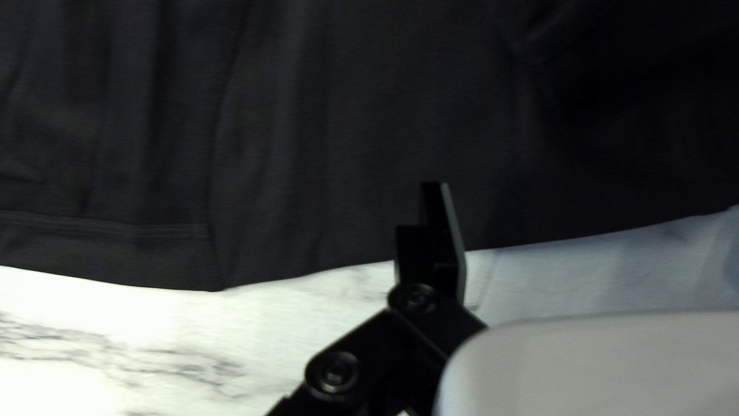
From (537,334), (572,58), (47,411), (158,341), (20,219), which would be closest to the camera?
(537,334)

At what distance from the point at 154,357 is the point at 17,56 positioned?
15.8 centimetres

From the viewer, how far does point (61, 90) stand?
205 millimetres

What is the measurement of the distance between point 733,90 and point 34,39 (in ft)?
0.81

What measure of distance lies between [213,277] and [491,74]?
150mm

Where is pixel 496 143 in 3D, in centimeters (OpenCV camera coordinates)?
(4.7, -2.4, 19.7)

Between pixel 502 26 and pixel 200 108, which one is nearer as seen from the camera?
pixel 502 26

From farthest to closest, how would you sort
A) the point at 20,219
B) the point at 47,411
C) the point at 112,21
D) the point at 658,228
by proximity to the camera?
the point at 47,411
the point at 20,219
the point at 658,228
the point at 112,21

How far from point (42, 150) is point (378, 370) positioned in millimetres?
190

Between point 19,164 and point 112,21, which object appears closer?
point 112,21

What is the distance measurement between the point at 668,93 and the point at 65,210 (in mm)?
240

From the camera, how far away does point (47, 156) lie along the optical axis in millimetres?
219

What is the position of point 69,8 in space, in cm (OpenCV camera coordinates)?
(-10.6, -7.1, 18.8)

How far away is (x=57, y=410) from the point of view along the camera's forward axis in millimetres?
311

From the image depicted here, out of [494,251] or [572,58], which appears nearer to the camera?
[572,58]

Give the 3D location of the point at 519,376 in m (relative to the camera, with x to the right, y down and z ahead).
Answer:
(0.019, 0.022, 0.070)

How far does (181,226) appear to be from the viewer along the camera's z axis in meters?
0.23

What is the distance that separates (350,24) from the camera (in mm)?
182

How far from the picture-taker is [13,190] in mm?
229

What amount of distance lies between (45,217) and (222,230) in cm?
7.9

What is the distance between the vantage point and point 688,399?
0.07 meters

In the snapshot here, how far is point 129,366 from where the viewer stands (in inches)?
11.26

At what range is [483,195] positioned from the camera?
0.684 ft
